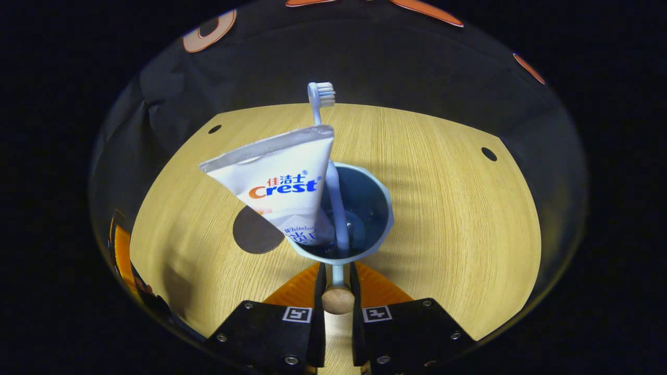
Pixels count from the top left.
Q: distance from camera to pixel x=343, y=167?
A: roughly 5.2in
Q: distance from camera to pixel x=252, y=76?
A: roughly 13.1in
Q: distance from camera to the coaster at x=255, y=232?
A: roughly 8.8in
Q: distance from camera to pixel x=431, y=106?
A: roughly 13.2in
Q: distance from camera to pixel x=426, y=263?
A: roughly 7.0in
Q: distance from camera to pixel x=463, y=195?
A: roughly 9.0in
